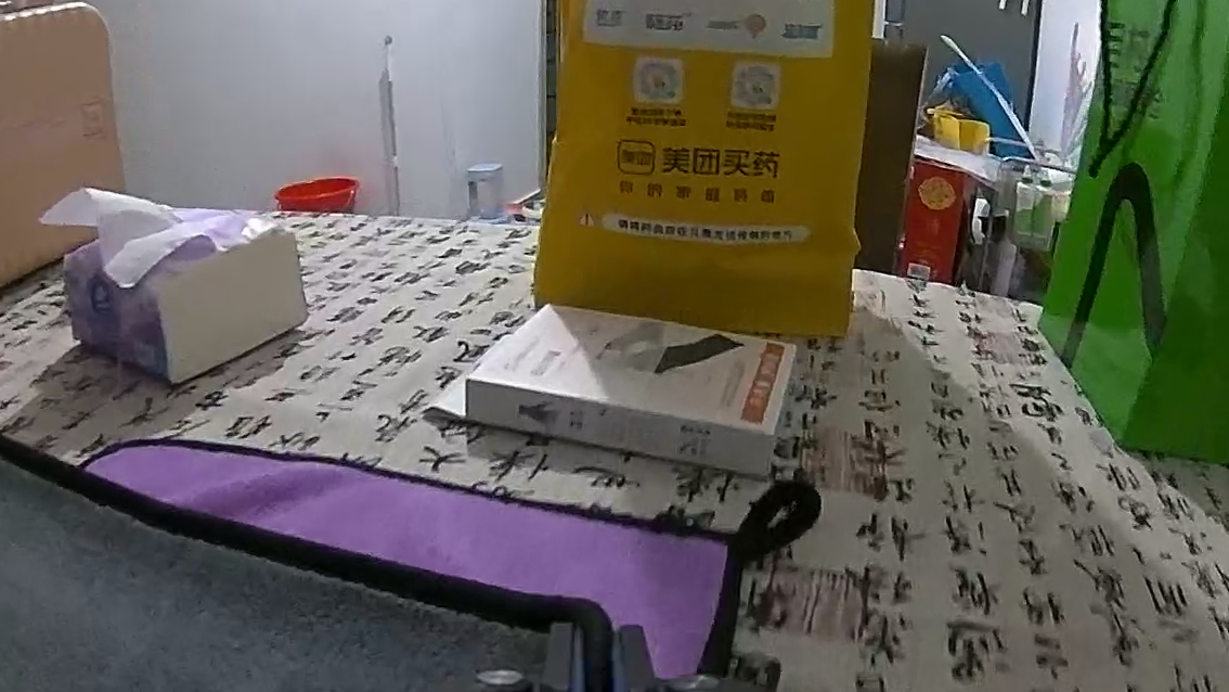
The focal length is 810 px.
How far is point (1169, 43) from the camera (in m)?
0.286
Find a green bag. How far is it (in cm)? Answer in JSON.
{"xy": [1190, 251], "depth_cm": 28.7}
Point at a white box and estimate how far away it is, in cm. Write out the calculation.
Position in the image: (600, 379)
Edge pixels: (485, 356), (780, 410)
Span in pixels = sqrt((780 - 485)^2 + (410 - 356)^2) = 300 px
Actual span ≈ 12.9 cm
Distance from the camera = focal length * actual span / span in pixels = 810 * 12.9 / 300 = 34.8 cm
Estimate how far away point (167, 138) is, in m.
2.943
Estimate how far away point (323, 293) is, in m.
0.497
